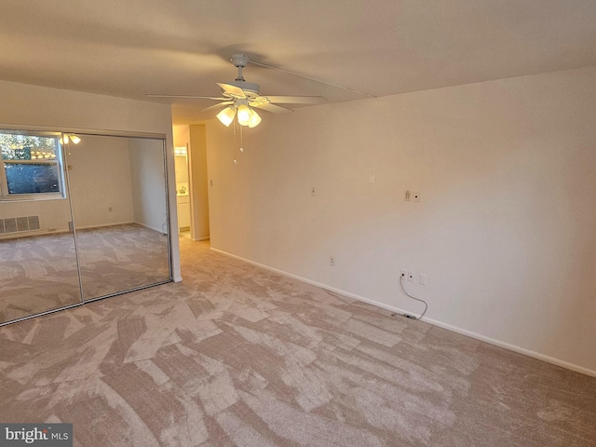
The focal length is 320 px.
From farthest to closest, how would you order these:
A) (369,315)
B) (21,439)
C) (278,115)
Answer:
(278,115) → (369,315) → (21,439)

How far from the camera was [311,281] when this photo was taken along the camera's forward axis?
432 centimetres

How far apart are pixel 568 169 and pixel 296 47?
7.12ft

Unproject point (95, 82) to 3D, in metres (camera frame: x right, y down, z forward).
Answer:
(-1.82, -1.27, 2.90)

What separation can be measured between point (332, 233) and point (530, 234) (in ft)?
6.54

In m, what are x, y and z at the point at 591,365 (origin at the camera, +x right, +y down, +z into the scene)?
(2.24, 1.08, 2.46)

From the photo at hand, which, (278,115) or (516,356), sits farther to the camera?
(278,115)

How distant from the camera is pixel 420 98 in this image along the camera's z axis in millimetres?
3021

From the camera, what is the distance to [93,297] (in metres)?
3.74

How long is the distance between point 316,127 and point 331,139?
0.27 metres

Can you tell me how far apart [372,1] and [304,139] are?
8.80 feet

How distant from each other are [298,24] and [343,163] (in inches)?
85.1

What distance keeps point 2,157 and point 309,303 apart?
3371 mm

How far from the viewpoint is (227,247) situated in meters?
5.59

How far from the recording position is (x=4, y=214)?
311cm

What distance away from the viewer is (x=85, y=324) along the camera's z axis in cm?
316

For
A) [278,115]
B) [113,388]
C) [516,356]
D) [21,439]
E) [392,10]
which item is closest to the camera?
[392,10]

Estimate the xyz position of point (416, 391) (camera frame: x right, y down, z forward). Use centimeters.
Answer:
(84, 118, 227)

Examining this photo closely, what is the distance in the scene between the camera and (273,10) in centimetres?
150

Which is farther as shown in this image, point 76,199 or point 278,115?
point 278,115

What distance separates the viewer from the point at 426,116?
3012mm

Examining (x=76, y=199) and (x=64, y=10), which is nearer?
(x=64, y=10)

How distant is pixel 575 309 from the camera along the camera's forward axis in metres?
2.49
